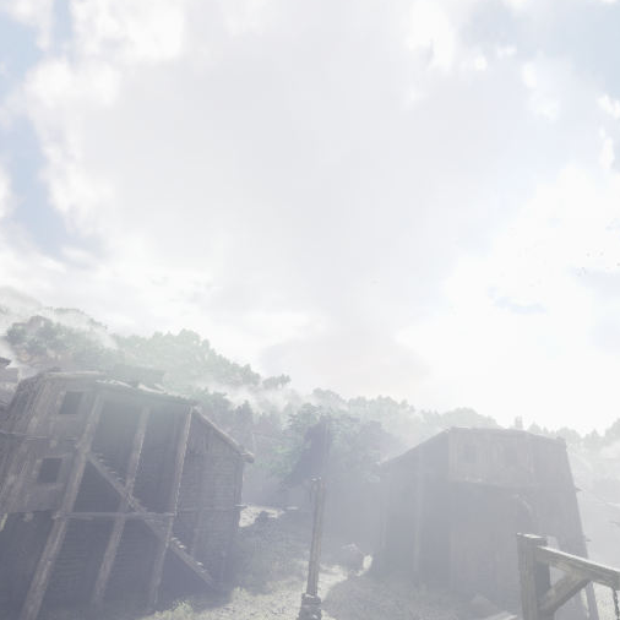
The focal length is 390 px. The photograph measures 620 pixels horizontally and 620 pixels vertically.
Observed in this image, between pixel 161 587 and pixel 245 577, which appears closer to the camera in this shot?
pixel 161 587

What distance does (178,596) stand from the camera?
2044cm

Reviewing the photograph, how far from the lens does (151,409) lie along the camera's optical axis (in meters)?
20.6

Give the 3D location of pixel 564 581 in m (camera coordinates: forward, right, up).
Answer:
(5.07, 3.35, -3.58)

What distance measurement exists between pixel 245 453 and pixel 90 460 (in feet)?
31.5

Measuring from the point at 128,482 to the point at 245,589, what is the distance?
8.75 meters

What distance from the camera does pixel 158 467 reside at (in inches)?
878

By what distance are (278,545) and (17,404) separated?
19867mm

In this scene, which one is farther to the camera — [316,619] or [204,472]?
[204,472]

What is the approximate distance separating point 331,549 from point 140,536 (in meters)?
16.1

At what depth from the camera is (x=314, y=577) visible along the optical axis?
13728 millimetres

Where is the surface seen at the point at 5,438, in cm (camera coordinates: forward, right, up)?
(2034, -1486, -635)

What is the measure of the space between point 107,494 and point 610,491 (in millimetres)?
66836

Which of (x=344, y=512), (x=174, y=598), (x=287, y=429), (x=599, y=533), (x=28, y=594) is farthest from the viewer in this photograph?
(x=287, y=429)

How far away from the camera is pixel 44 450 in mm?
17575

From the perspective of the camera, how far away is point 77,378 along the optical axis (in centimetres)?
1883

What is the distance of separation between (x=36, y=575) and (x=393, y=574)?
20646 millimetres

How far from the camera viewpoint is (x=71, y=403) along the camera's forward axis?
22309mm

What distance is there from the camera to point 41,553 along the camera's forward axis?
1836 cm

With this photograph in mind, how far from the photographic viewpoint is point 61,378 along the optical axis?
18.5m

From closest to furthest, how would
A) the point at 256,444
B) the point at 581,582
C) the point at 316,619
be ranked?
the point at 581,582 → the point at 316,619 → the point at 256,444

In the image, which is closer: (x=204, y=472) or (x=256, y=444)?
(x=204, y=472)

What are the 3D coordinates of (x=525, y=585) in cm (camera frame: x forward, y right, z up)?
(558, 310, -397)
